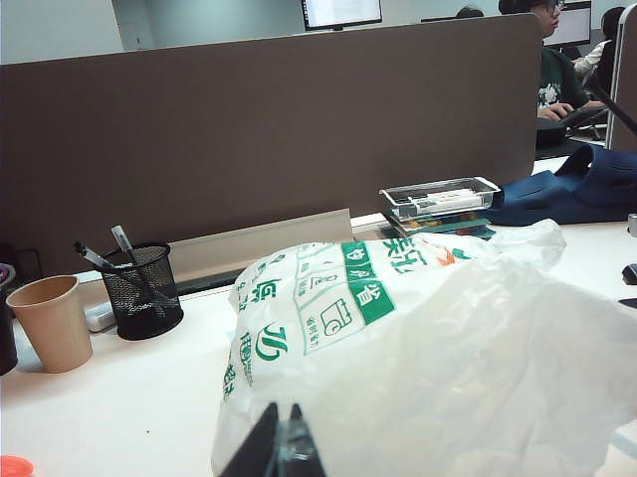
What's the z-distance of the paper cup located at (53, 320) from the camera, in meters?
about 0.49 meters

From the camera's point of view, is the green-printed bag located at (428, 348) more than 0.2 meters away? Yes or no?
yes

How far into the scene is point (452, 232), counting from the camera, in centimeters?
about 69 centimeters

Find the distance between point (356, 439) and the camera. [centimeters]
about 25 centimeters

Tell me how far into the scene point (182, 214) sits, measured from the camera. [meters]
about 0.75 meters

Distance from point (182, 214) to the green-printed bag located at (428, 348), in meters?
about 0.58 meters

